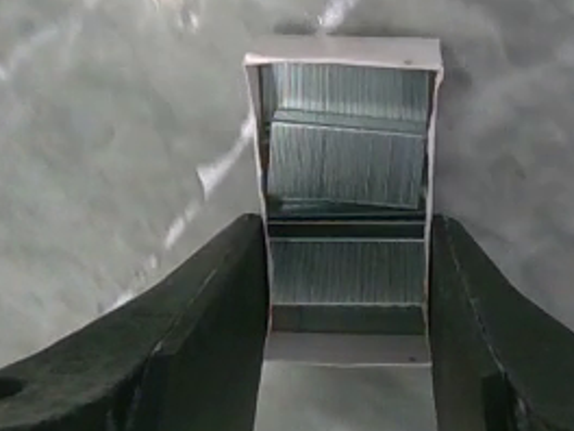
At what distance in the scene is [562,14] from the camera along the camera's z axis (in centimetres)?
13.4

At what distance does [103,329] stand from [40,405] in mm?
25

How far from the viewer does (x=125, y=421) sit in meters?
0.073

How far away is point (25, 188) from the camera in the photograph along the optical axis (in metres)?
0.161

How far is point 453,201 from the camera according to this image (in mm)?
150

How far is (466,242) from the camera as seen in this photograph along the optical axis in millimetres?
129

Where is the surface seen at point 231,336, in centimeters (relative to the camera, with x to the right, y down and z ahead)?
(-0.7, 1.6, 11.7)

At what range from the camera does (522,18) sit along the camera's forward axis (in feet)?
0.444

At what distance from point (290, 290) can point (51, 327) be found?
5.3 centimetres

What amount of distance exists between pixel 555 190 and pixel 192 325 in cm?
7.6

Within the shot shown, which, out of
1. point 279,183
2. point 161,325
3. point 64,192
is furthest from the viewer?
point 64,192

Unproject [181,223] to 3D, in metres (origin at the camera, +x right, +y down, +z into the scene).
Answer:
(-0.019, 0.001, 0.159)

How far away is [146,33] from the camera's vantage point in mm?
146

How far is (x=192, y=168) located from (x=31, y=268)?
0.125 ft

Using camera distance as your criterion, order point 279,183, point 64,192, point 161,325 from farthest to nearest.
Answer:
point 64,192
point 279,183
point 161,325

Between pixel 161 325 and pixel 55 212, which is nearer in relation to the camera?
pixel 161 325

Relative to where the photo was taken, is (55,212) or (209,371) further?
(55,212)

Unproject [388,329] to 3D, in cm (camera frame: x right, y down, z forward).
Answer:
(1.8, 1.9, 14.8)

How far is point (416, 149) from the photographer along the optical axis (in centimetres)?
13.3

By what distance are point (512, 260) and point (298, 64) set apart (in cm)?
5.4

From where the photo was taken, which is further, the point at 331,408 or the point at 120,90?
the point at 331,408

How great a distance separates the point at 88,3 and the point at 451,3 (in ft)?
0.199

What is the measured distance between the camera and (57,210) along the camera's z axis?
0.531 ft
